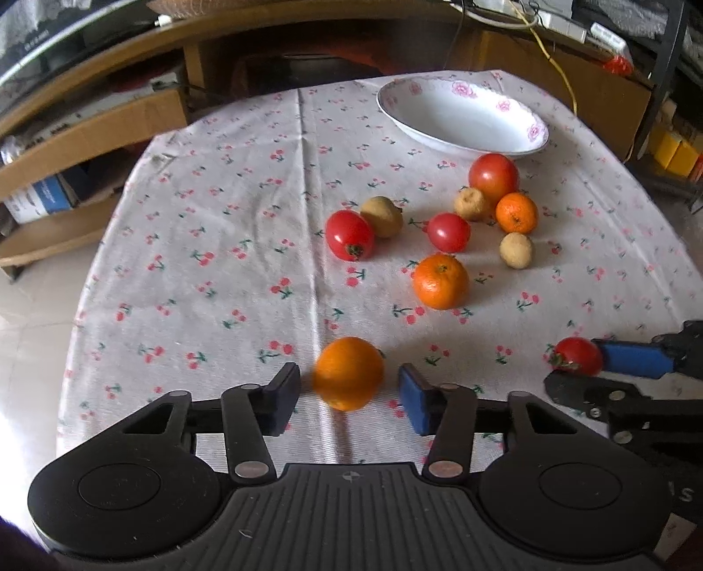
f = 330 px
The width of the orange is 3.2cm.
From where the picture was taken, the orange is about 14.3cm away.
